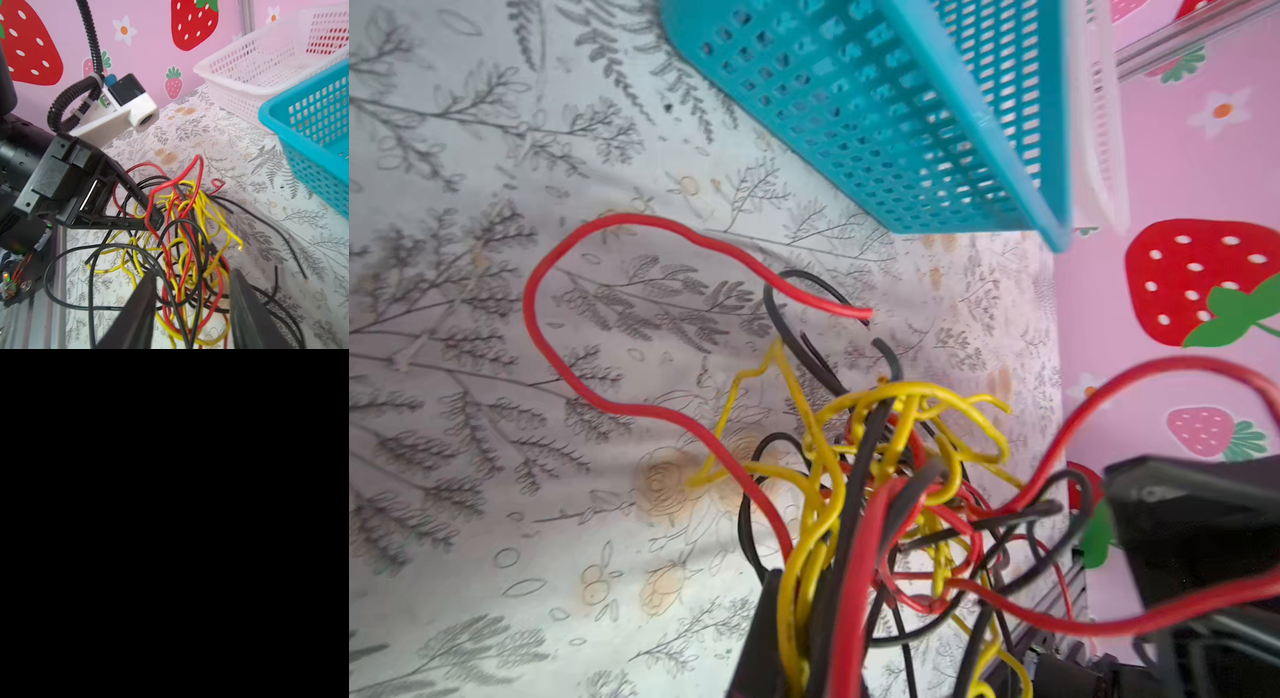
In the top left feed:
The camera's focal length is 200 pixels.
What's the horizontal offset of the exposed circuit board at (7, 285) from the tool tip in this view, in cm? 26.6 centimeters left.
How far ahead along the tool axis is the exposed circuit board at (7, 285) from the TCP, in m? 0.123 meters.
